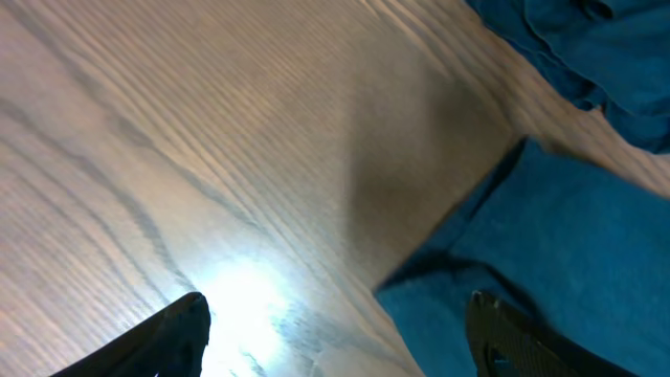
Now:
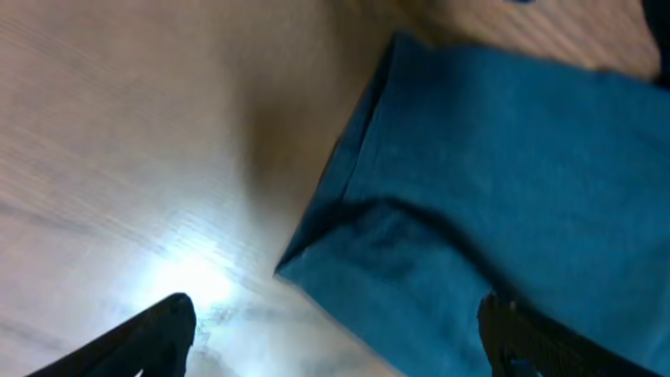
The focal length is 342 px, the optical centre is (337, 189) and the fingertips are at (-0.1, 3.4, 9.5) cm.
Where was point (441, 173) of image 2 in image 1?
[538, 260]
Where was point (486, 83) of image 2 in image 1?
[598, 198]
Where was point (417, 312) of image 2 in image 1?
out of view
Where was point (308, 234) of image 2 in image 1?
[411, 269]
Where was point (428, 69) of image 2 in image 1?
[548, 173]
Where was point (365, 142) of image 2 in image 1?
[479, 214]
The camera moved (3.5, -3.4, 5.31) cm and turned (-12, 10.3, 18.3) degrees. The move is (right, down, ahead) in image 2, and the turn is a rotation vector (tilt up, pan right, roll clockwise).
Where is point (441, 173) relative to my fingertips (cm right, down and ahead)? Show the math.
Same point in image 1: (538, 260)
Lens distortion: small
Without the rotation = (538, 260) rotated by (12, -10.3, -18.3) degrees = (463, 134)
Parallax in y = 134 − 173 = -39 px
Pixels from centre = 134 − 189 = -55 px
Depth = (focal length × move down − pixels from centre × move ahead) / parallax = (342 × (-3.4) − (-55) × 5.31) / (-39) = (-1162.8 − (-292.05)) / (-39) = -870.75 / (-39) = 22.3 cm
Right of the camera = (x − centre x) × depth / focal length = (441 − 337) × 22.3 / 342 = 6.8 cm
Down from the camera = (y − centre y) × depth / focal length = (173 − 189) × 22.3 / 342 = -1.0 cm
From the fingertips = (right, down, depth) − fingertips = (6.8, -1.0, 22.3) − (-0.1, 3.4, 9.5) = (6.9, -4.4, 12.8) cm
Between the fingers? no
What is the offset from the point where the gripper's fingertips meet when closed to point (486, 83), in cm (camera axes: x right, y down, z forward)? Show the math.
Same point in image 1: (598, 198)
Lens distortion: small
Without the rotation = (598, 198) rotated by (12, -10.3, -18.3) degrees = (500, 62)
Parallax in y = 62 − 83 = -21 px
Pixels from centre = 62 − 189 = -127 px
Depth = (focal length × move down − pixels from centre × move ahead) / parallax = (342 × (-3.4) − (-127) × 5.31) / (-21) = (-1162.8 − (-674.37)) / (-21) = -488.43 / (-21) = 23.3 cm
Right of the camera = (x − centre x) × depth / focal length = (486 − 337) × 23.3 / 342 = 10.2 cm
Down from the camera = (y − centre y) × depth / focal length = (83 − 189) × 23.3 / 342 = -7.2 cm
From the fingertips = (right, down, depth) − fingertips = (10.2, -7.2, 23.3) − (-0.1, 3.4, 9.5) = (10.3, -10.6, 13.8) cm
Between the fingers? no
